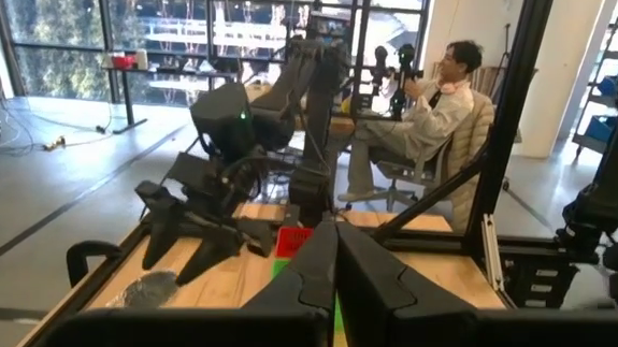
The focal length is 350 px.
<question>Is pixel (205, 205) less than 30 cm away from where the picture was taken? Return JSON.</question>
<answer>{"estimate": false}</answer>
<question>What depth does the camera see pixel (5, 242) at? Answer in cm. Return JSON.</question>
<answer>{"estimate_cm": 206}</answer>
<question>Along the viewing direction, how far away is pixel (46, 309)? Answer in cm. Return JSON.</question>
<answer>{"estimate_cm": 159}</answer>
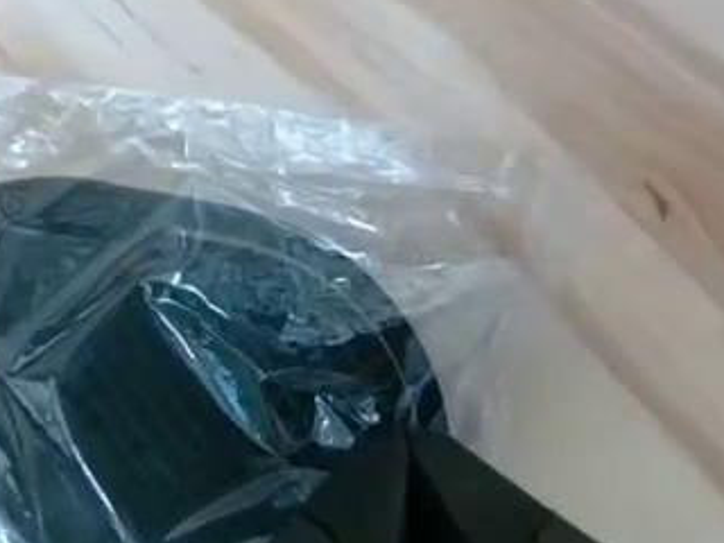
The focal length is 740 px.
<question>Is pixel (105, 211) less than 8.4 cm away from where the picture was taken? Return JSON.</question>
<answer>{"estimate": false}</answer>
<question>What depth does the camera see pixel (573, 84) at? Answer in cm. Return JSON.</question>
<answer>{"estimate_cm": 11}</answer>
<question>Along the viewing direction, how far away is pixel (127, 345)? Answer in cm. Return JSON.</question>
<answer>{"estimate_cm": 11}</answer>
